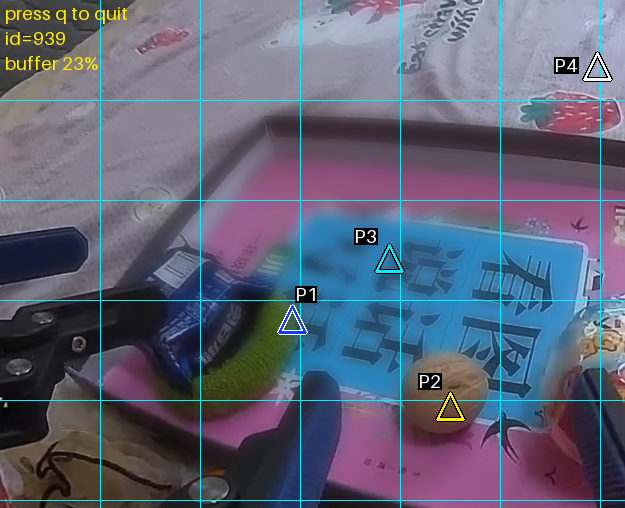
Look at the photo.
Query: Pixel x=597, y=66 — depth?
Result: ~37.9 centimetres.
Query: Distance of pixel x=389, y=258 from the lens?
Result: ~29.0 centimetres.
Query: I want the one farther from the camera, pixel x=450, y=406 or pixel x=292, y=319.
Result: Pixel x=292, y=319.
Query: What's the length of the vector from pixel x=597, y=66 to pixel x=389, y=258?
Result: ~25.8 centimetres.
